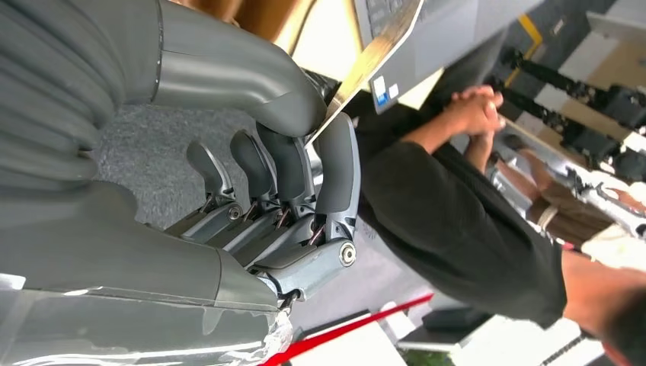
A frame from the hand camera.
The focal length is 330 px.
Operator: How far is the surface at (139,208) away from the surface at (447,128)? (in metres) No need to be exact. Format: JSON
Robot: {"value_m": 1.2}
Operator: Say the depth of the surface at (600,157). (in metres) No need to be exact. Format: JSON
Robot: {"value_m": 1.5}
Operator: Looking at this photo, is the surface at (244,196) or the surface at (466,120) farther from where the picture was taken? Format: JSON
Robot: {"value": "surface at (244,196)"}
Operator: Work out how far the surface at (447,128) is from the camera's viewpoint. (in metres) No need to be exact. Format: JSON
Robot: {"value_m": 0.6}
